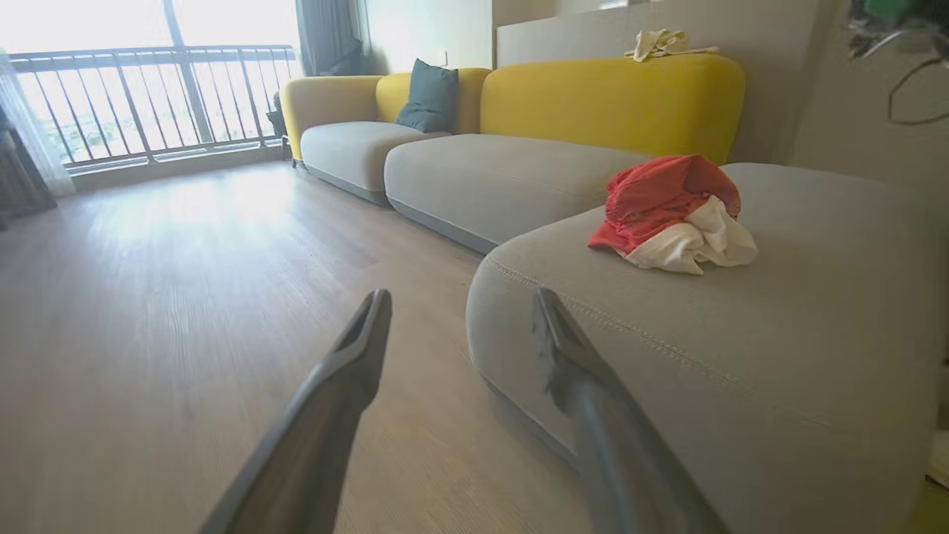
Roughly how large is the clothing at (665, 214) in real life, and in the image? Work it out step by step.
True size ≈ 15.7 cm
Opposite edges: (653, 159), (678, 271)
Apparent size = sqrt((678 - 653)^2 + (271 - 159)^2) = 115 px
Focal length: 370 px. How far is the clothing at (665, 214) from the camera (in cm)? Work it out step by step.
Distance from the camera = focal length * true size / apparent size = 370 * 15.7 / 115 = 50.5 cm
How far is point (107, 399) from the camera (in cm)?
78.8
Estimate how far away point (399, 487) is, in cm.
59.8
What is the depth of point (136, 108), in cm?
264.4
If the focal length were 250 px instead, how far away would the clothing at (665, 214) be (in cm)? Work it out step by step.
Distance from the camera = focal length * true size / apparent size = 250 * 15.7 / 115 = 34.1 cm
